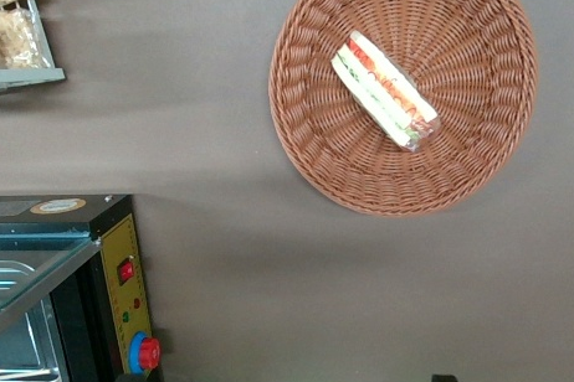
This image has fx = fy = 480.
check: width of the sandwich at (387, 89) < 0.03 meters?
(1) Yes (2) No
2
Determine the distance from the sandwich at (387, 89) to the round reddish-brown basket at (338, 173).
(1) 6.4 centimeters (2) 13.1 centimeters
2
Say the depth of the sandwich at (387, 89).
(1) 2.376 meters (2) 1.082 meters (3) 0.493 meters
3
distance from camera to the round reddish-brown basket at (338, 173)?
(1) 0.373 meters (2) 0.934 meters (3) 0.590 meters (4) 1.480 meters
3
